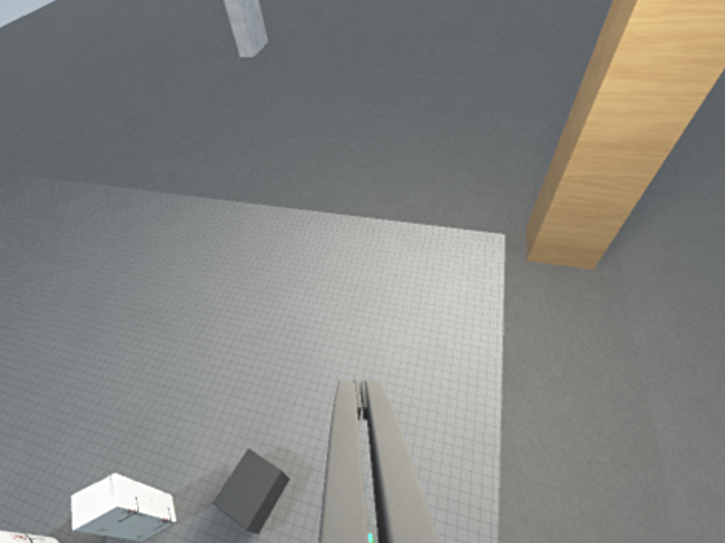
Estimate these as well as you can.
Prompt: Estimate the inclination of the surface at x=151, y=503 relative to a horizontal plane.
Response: Roughly 90 degrees

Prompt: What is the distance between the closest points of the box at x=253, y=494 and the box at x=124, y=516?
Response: Roughly 5.9 cm

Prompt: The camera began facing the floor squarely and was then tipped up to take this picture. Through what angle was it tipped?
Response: Roughly 38 degrees

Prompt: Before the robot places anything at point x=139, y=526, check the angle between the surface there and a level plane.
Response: Roughly 90 degrees

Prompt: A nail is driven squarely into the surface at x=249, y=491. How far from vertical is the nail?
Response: Roughly 0 degrees

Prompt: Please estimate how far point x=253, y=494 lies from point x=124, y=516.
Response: Roughly 12.3 cm

